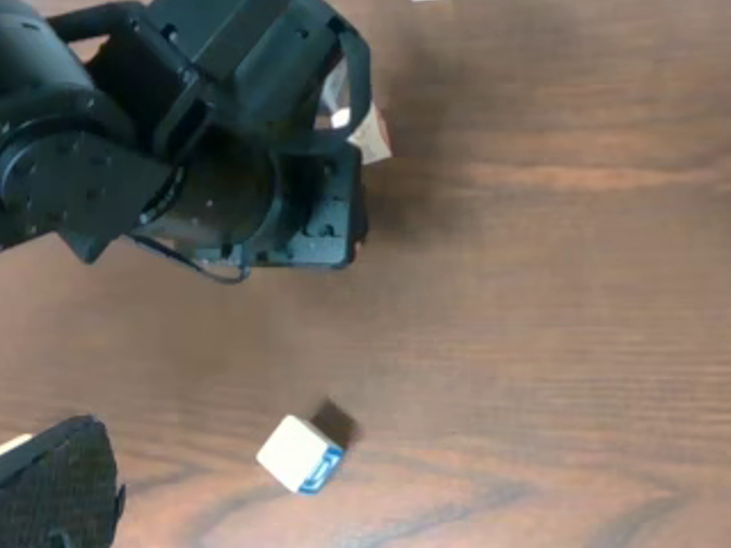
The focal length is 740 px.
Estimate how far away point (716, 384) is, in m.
0.409
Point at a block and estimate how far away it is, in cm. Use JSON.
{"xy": [300, 455], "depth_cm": 40.8}
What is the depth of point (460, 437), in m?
0.425
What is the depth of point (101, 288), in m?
0.516
